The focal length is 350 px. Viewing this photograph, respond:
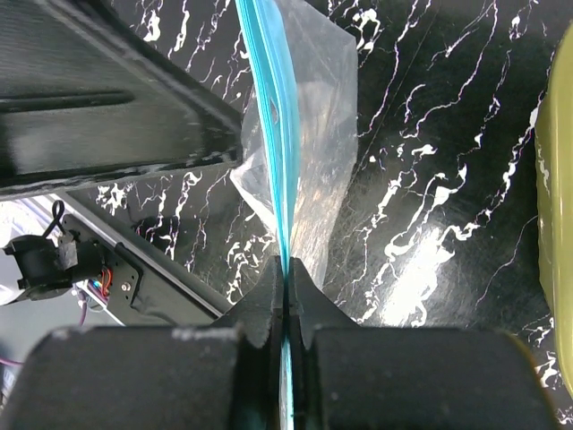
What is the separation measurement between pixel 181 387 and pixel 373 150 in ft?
1.223

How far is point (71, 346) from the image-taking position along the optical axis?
0.033 metres

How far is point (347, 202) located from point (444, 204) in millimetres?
101

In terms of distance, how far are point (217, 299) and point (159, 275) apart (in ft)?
0.363

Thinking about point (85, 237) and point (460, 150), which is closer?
point (460, 150)

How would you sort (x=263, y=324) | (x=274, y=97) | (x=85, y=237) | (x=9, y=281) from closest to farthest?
(x=263, y=324)
(x=274, y=97)
(x=9, y=281)
(x=85, y=237)

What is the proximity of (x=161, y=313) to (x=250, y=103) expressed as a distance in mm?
347

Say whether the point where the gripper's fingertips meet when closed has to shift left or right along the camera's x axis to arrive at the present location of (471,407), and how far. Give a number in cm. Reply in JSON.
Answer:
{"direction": "right", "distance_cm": 1.7}

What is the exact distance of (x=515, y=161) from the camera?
323 millimetres

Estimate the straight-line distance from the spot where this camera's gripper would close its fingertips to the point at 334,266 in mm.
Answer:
274

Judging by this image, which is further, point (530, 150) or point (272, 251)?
point (272, 251)

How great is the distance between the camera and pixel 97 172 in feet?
0.349

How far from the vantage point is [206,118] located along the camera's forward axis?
0.353 ft

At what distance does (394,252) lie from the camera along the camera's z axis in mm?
382

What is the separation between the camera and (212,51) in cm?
45.1

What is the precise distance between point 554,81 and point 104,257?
61.1 centimetres

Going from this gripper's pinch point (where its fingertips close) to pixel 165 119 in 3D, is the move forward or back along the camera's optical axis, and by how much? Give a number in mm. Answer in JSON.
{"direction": "back", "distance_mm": 44}

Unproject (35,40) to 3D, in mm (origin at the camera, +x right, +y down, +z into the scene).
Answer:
(-67, -47, 91)

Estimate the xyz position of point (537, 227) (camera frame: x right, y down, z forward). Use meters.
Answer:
(0.229, 0.008, 0.321)

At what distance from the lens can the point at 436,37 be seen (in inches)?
13.34

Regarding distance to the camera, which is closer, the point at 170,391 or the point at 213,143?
the point at 170,391

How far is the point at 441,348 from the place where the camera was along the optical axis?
3.3cm

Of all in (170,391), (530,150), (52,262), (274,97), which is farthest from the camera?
(52,262)

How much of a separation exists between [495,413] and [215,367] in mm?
25

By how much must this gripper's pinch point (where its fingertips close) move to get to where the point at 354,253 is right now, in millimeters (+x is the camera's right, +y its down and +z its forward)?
(76, 20, 253)

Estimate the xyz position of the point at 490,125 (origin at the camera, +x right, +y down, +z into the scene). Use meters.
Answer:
(0.189, -0.088, 0.329)

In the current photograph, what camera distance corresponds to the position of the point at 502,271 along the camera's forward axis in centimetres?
34.0
